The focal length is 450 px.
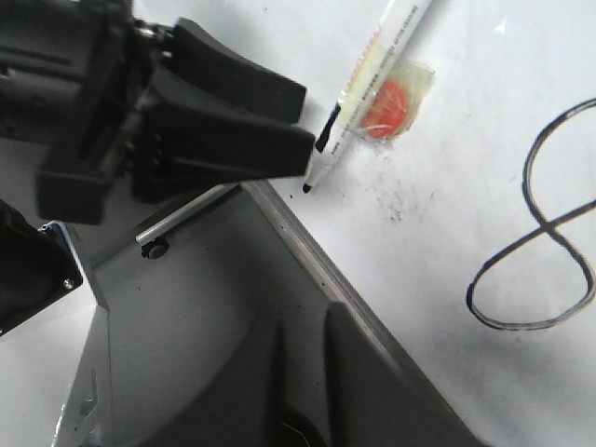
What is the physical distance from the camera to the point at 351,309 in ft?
0.880

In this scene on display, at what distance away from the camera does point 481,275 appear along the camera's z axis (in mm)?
209

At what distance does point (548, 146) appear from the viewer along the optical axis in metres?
0.182

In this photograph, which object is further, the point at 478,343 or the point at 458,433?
the point at 478,343

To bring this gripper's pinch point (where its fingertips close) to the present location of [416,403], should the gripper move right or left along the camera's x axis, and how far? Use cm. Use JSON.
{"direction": "right", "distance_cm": 1.7}

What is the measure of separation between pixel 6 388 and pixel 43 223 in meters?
0.154

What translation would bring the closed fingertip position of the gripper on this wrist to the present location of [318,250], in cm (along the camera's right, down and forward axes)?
(1.0, -0.9, 17.0)

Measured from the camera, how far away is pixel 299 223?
0.298m

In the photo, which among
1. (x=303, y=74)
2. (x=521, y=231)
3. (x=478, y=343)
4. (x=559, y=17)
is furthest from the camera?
(x=303, y=74)

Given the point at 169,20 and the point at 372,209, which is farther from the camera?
the point at 169,20

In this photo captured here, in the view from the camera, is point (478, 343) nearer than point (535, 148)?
No

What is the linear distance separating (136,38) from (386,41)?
112mm

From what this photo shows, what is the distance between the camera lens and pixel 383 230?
0.812ft

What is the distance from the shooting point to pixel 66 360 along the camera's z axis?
1.297ft

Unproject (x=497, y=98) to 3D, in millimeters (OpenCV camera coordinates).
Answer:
(83, -49, 194)

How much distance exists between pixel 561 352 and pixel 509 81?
0.372 feet

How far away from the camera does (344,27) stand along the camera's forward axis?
250mm

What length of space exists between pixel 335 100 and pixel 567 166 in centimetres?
12.7

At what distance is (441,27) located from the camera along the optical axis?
0.683 ft

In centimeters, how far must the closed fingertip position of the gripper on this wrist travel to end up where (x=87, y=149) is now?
9.8

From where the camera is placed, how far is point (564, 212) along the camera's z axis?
0.593 ft

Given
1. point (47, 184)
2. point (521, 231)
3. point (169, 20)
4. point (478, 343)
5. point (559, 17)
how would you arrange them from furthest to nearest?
point (169, 20)
point (478, 343)
point (521, 231)
point (559, 17)
point (47, 184)

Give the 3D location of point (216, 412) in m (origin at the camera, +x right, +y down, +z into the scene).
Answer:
(-0.013, 0.030, 0.070)

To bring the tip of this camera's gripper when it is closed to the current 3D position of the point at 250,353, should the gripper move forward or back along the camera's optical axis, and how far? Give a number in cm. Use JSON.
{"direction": "back", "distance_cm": 2.9}

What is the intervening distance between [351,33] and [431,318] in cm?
15.6

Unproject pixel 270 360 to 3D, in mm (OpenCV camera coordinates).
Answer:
(-6, 27, 85)

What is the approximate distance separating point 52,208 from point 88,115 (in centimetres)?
3.3
